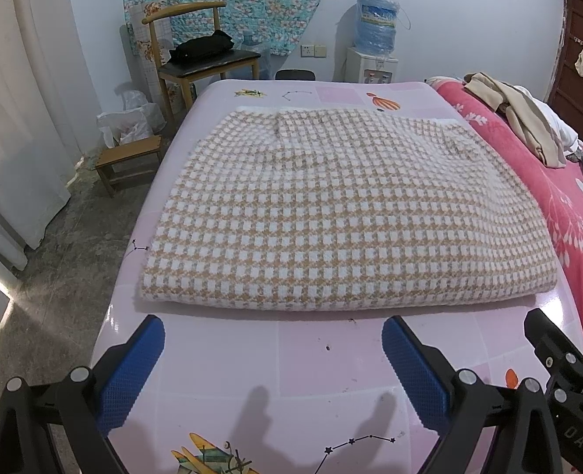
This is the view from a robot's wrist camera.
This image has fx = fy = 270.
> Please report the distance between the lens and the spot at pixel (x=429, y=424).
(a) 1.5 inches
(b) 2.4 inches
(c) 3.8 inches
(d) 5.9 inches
b
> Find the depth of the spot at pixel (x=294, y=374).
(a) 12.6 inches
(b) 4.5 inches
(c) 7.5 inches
c
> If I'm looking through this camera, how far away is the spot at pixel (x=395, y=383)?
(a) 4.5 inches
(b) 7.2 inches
b
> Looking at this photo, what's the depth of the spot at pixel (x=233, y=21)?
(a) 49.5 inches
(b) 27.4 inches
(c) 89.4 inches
a
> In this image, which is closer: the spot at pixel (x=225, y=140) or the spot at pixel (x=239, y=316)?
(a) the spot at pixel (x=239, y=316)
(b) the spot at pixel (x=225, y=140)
a
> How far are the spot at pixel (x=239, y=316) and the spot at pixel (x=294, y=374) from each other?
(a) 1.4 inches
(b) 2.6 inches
b
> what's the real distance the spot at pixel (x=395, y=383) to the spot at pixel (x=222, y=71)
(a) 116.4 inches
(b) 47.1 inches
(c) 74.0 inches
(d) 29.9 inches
b
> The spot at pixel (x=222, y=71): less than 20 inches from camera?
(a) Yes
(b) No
b
